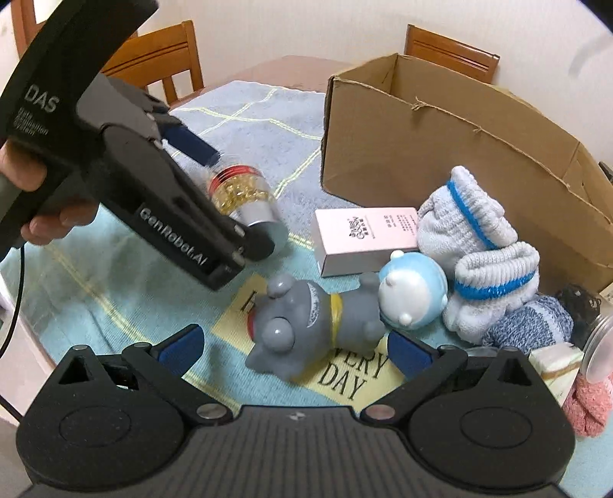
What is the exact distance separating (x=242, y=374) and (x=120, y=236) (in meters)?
0.160

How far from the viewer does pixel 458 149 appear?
15.4cm

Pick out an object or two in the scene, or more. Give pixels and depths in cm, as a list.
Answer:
- grey toy (307, 326): 12.8 cm
- blue-and-white figurine (412, 291): 14.6 cm
- pink box (368, 238): 18.3 cm
- open cardboard box (441, 142): 15.7 cm

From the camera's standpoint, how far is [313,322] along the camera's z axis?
0.422ft

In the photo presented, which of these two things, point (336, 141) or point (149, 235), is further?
point (336, 141)

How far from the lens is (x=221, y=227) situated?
0.430 ft

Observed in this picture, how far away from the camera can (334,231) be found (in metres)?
0.185

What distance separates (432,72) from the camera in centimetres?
27.8

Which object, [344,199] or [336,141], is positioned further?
[344,199]

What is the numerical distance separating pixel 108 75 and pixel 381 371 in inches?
31.56

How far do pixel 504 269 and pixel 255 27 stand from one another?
4.917ft

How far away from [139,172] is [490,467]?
134mm

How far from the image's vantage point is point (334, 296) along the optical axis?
0.147 m

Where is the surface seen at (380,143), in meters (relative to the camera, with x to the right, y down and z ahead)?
(0.059, -0.085, 0.186)

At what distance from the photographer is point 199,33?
113.3cm

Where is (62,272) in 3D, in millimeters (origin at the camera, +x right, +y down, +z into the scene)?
(-207, 8, 186)

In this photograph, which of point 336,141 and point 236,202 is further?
point 336,141

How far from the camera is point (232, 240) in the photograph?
0.451ft
